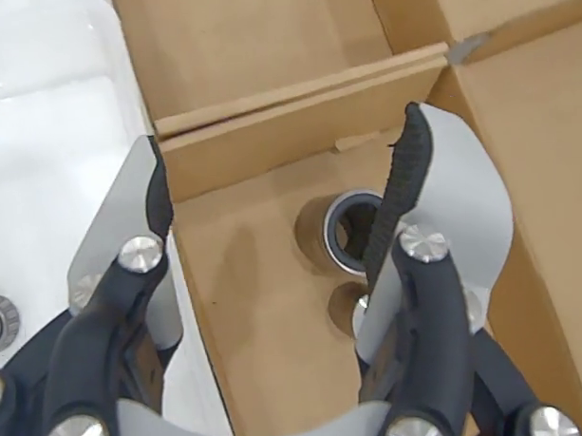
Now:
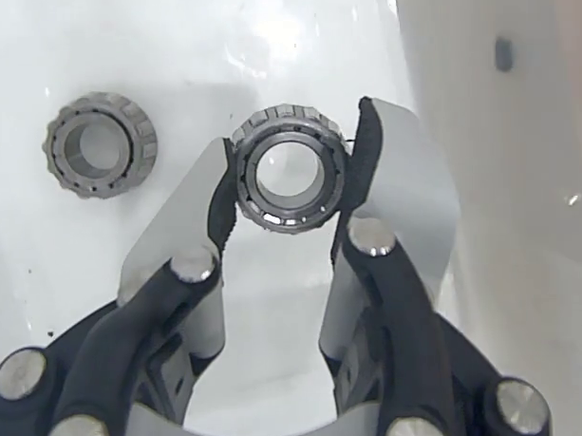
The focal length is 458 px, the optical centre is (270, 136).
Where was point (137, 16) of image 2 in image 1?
[12, 251]
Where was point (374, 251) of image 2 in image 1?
on the gripper
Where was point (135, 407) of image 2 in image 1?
on the gripper
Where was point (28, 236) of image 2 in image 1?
out of view
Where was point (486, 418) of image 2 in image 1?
on the gripper
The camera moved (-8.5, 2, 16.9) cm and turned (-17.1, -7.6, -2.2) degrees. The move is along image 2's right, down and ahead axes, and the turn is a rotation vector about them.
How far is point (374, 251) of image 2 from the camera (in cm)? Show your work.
Match in image 1: it moves with the camera, so can't triangulate
Estimated depth ≈ 8.6 cm
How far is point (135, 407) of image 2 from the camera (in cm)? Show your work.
Match in image 1: it moves with the camera, so can't triangulate
Estimated depth ≈ 6.4 cm
